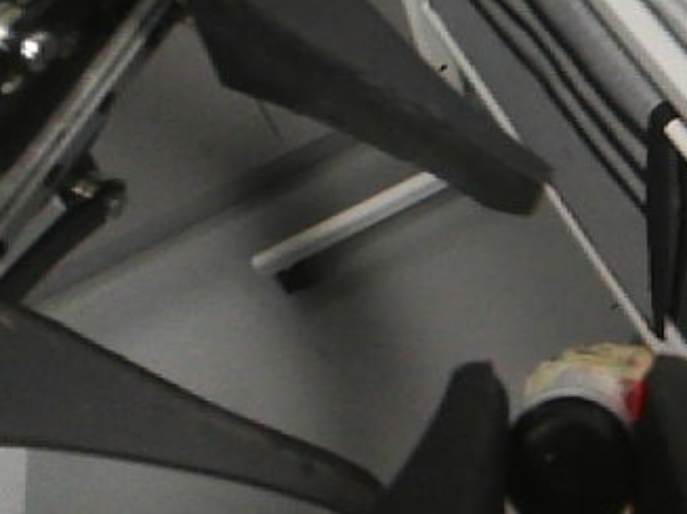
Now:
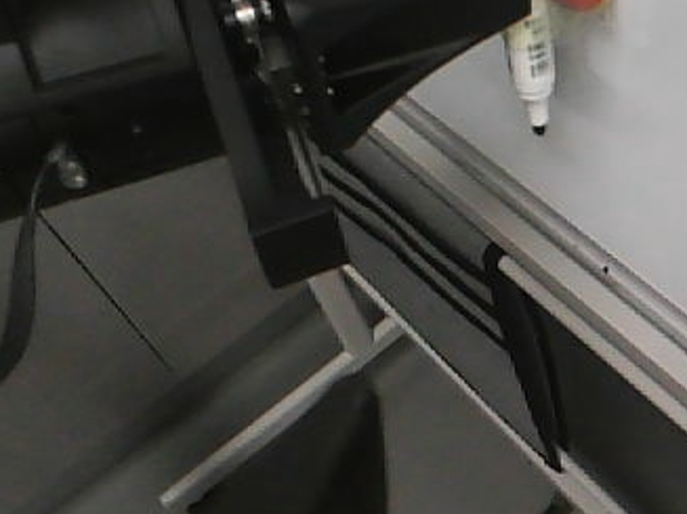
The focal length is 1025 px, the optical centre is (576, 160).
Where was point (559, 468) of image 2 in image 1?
[662, 337]
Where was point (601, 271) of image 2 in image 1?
out of view
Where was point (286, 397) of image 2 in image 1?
[384, 190]
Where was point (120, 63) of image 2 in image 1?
moved
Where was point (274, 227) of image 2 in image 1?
moved
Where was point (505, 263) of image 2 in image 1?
[674, 127]
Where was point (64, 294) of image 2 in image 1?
[188, 45]
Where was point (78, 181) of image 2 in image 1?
moved
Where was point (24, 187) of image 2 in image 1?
moved
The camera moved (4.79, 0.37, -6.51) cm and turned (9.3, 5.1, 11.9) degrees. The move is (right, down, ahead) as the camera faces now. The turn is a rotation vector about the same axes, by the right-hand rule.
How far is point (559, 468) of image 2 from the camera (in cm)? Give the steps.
Match in image 1: (662, 337)
Lens distortion: small
With the camera's turn undone = (662, 337) rotated by (-9.3, -5.1, -11.9) degrees = (626, 499)
Disparity in x = 626 - 559 = 67 px
Pixels from centre = 626 - 576 = 50 px
Depth = (focal length * move right - pixels from centre * move ahead) / disparity = (1025 * 4.79 - 50 * (-6.51)) / 67 = (4909.75 - (-325.5)) / 67 = 5235.25 / 67 = 78.1 cm
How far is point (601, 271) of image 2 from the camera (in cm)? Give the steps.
Match in image 1: out of view, so can't triangulate
Depth ≈ 44.9 cm
